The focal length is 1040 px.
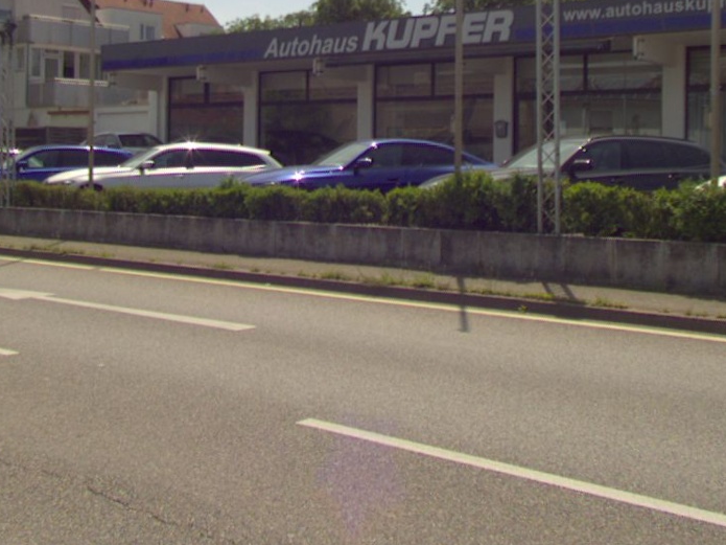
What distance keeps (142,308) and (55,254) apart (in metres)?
4.64

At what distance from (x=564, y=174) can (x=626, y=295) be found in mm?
1570

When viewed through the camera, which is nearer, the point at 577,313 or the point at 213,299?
the point at 577,313

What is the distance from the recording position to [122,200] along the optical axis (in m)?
15.3

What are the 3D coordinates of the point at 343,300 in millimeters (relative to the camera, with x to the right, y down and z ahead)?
(-210, 259, 10316)

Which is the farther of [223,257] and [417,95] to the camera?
[417,95]

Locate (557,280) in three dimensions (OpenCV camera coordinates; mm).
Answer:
(1924, 64, 10769)

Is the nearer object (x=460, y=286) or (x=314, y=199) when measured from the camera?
(x=460, y=286)

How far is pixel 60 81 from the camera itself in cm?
4702

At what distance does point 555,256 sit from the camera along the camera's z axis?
10.8m

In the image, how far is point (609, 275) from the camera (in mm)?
10435

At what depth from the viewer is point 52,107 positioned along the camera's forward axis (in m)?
44.2

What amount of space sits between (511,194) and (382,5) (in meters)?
46.5

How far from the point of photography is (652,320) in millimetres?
8743

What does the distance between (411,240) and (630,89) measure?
1691 cm

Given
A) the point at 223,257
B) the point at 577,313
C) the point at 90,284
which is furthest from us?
the point at 223,257

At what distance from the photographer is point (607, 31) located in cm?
2068

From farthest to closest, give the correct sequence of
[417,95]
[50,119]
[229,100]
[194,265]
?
[50,119] > [229,100] > [417,95] > [194,265]

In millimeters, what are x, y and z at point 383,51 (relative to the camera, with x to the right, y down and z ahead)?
(479, -4921, 23699)

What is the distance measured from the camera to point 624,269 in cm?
1032

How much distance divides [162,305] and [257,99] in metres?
19.9

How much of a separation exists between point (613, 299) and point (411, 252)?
3048mm

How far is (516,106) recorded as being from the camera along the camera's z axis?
80.6 ft
